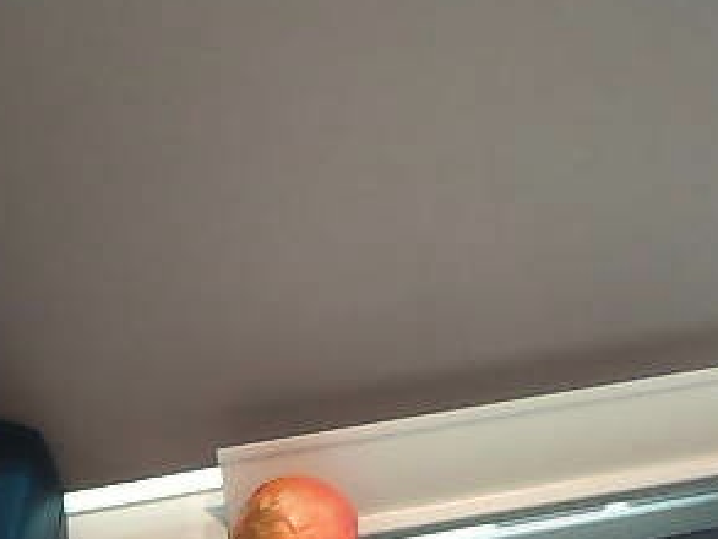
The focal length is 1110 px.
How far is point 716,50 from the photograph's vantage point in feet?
2.105

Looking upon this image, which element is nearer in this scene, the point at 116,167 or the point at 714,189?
the point at 116,167

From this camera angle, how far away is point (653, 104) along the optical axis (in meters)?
0.648

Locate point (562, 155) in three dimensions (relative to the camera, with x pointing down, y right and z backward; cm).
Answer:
(-6.6, 11.7, -65.1)

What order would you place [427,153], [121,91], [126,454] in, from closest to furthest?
[121,91], [427,153], [126,454]

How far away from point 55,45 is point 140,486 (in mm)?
281

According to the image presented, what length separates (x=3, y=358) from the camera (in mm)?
640

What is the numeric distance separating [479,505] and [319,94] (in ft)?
0.871

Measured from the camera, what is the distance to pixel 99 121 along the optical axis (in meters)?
0.595

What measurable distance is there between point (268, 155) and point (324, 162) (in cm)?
3.2

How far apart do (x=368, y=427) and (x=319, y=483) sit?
2.13 inches

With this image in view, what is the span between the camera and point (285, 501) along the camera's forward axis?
611 millimetres

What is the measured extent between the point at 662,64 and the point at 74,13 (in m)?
0.325

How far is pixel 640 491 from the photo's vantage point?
675 millimetres

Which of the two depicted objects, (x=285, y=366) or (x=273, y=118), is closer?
(x=273, y=118)

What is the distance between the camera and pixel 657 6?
0.624m

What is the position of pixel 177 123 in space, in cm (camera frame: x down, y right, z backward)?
(-8.0, -9.9, -60.3)

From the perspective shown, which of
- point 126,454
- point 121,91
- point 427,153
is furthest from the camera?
point 126,454

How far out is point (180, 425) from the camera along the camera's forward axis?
2.229 ft

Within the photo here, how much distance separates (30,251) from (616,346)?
36.4cm

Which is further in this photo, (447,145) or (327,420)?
(327,420)

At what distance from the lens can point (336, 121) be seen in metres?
0.618

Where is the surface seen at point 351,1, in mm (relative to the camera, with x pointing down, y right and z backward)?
(-143, -4, -593)
